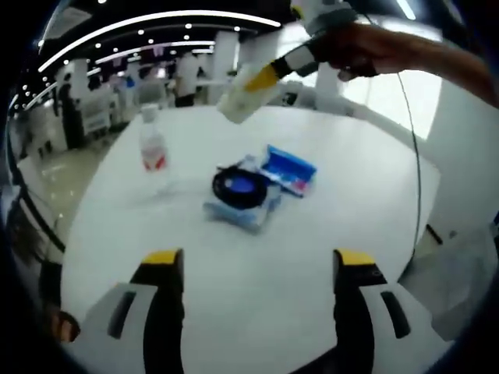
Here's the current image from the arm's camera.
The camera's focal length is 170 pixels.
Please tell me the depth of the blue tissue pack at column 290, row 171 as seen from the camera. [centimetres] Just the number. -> 37.4
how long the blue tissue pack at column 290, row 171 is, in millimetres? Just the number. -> 117
